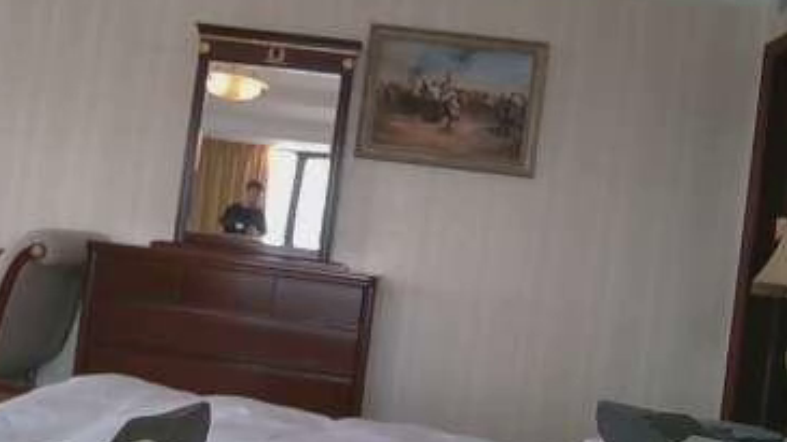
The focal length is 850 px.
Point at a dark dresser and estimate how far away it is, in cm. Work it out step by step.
Location: (199, 320)
Endpoints: (86, 306), (368, 344)
Apparent size = sqrt((368 - 86)**2 + (344 - 306)**2) = 285 px
Physical size ~ 110.3 cm
Distance from the camera = focal length * physical size / apparent size = 850 * 110.3 / 285 = 329.0 cm
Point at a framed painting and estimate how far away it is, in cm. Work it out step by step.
Location: (453, 100)
Endpoints: (364, 90), (540, 111)
Apparent size = sqrt((540 - 364)**2 + (111 - 90)**2) = 177 px
Physical size ~ 76.9 cm
Distance from the camera = focal length * physical size / apparent size = 850 * 76.9 / 177 = 369.3 cm
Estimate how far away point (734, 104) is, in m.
3.66
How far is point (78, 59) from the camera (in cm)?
379.2
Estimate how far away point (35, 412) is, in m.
1.44
